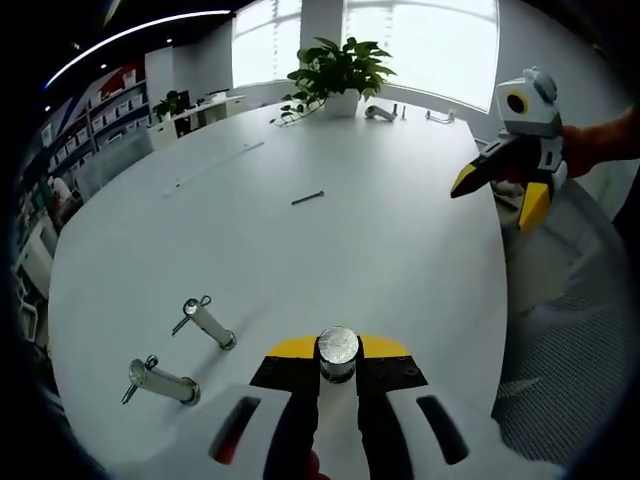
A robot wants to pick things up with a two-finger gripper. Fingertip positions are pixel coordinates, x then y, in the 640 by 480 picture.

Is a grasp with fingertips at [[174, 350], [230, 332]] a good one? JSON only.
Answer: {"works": false, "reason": "slips"}

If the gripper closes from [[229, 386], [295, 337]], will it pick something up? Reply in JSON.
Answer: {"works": false, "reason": "misses"}

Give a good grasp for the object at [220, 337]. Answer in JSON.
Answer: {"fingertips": [[173, 327], [227, 314]]}

